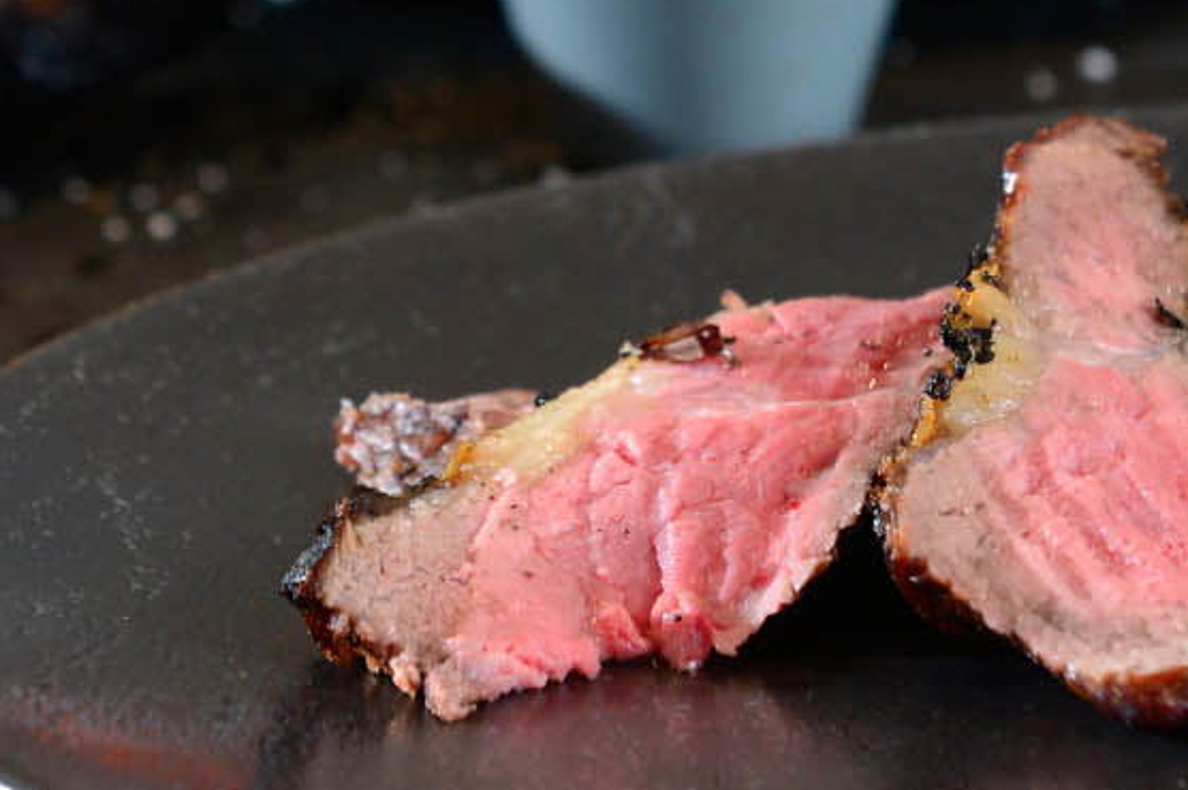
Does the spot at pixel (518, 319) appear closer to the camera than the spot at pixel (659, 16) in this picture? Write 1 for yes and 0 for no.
1

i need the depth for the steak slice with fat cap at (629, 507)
0.499 meters.

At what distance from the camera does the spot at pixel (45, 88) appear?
0.683 meters.

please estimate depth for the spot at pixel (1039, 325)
0.507 meters.

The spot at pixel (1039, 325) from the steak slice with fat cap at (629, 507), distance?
0.045 meters.

